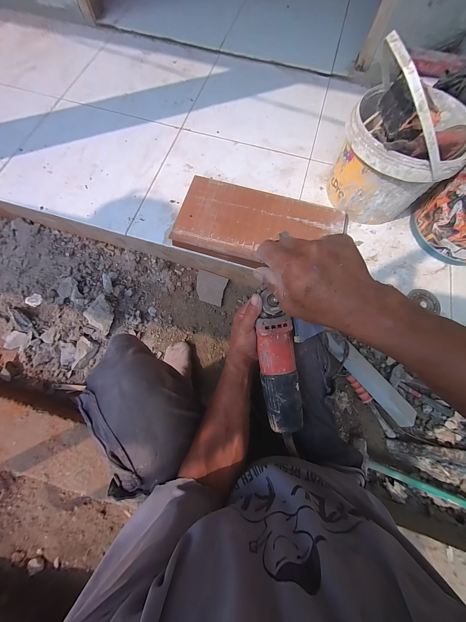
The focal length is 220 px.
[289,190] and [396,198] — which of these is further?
[289,190]

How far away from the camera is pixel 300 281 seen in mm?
194

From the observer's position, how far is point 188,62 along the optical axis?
0.99 metres

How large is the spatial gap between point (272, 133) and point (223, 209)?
450 millimetres

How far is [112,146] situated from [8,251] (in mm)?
521

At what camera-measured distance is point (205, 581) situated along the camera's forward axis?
0.17m

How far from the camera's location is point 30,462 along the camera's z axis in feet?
1.68

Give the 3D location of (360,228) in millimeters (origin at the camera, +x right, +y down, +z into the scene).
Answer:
(426, -275, 726)

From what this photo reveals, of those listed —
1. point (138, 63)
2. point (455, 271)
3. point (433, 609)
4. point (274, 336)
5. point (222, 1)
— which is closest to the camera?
point (433, 609)

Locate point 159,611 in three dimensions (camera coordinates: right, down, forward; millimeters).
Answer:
(-51, 208, 151)

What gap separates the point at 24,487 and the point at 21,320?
470mm

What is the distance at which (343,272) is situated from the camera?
19.1 cm

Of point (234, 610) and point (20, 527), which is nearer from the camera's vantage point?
point (234, 610)

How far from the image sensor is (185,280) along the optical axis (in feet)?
2.57

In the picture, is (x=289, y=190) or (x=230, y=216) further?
(x=289, y=190)

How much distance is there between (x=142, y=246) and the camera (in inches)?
30.40

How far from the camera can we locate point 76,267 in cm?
76.2

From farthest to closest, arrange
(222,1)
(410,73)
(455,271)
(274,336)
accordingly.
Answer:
(222,1) > (455,271) > (410,73) > (274,336)

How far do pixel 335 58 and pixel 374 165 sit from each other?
3.083 feet

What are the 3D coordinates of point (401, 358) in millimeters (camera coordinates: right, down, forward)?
(148, 41, 191)

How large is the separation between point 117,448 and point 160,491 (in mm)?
84

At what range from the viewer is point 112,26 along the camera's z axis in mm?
1048

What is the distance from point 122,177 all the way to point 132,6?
114.2 centimetres
